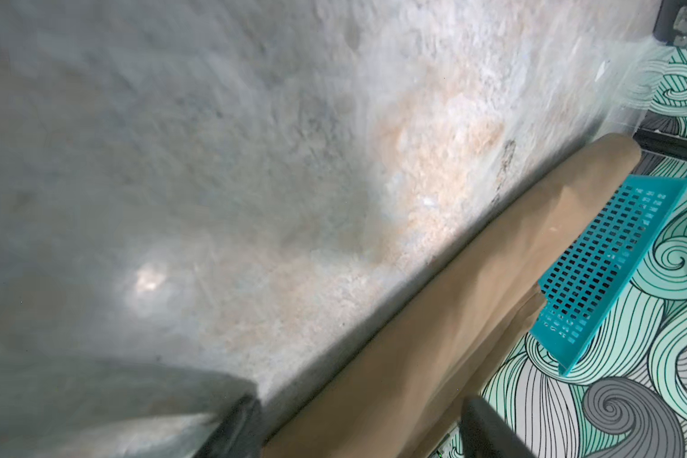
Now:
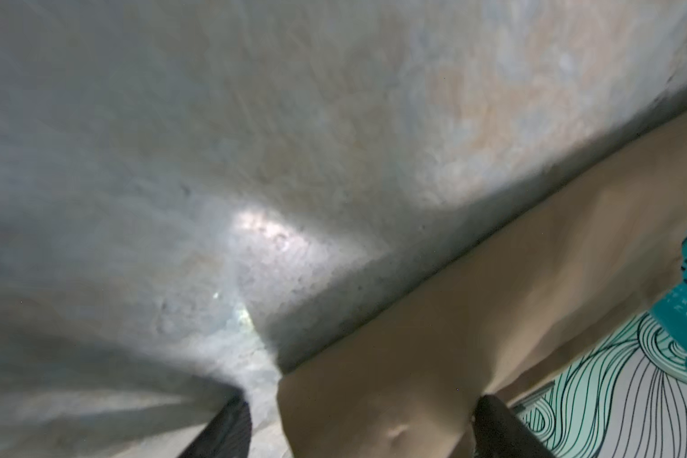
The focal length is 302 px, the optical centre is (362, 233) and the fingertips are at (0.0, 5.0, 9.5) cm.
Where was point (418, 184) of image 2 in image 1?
[336, 298]
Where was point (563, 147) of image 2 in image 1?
[437, 244]
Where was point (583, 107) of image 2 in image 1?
[445, 219]
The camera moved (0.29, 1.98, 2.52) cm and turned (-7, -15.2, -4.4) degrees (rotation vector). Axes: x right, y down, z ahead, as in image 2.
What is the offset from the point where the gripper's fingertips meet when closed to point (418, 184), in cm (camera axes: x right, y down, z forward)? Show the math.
In image 1: (336, 298)
Lens distortion: small, but non-square pixels can throw off triangulation
Depth by eye ≈ 7.6 cm
Right of the camera = (x − centre x) × depth / focal length = (418 − 362) × 7.6 / 302 = 1.4 cm
Down from the camera = (y − centre y) × depth / focal length = (184 − 233) × 7.6 / 302 = -1.2 cm
From the fingertips = (right, down, depth) − fingertips = (1.4, -1.2, 7.6) − (0.0, 5.0, 9.5) = (1.4, -6.2, -1.9) cm
Would the fingertips close on that exact spot? no
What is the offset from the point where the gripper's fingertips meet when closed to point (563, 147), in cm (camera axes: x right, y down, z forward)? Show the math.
In image 1: (437, 244)
Lens distortion: small, but non-square pixels can throw off triangulation
Depth by eye ≈ 10.2 cm
Right of the camera ≈ 6.8 cm
Down from the camera ≈ -2.7 cm
From the fingertips = (right, down, depth) − fingertips = (6.8, -2.7, 10.2) − (0.0, 5.0, 9.5) = (6.8, -7.7, 0.7) cm
Would the fingertips close on that exact spot? no
